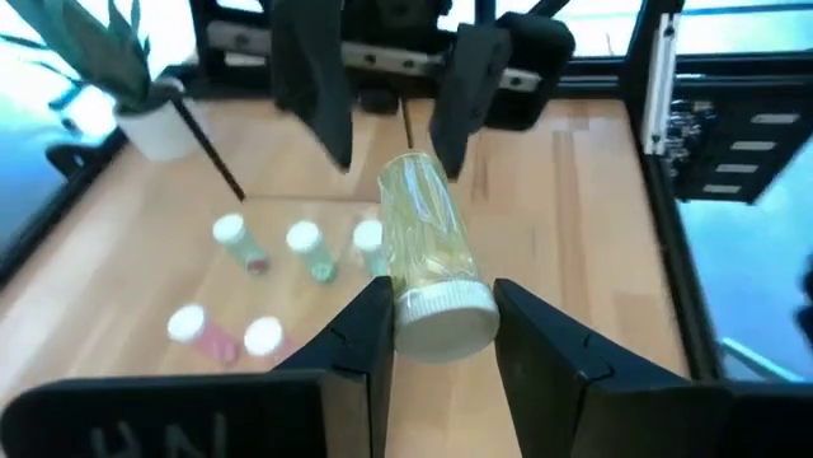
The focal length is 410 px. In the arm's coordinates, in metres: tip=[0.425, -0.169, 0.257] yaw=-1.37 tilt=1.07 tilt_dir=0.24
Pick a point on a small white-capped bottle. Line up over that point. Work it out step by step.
Small white-capped bottle: pixel (306, 241)
Where the gripper would land: (448, 305)
Error right in the image ≈ -0.104 m
Error up in the image ≈ 0.154 m
Image right, in the arm's axes = (cos(yaw), sin(yaw)) = (cos(-1.37), sin(-1.37)) = (0.199, -0.980)
Image up, in the arm's axes = (-sin(yaw), cos(yaw)) = (0.980, 0.199)
Move = error right * image right + error up * image up = -0.104 * (0.199, -0.980) + 0.154 * (0.980, 0.199) = (0.130, 0.133) m
Goal = tip + move = (0.425, -0.169) + (0.130, 0.133) = (0.555, -0.036) m
Distance to move = sqrt(0.130^2 + 0.133^2) = 0.186 m
Lined up already (within 0.02 m)? 0.186 >= 0.02, so no
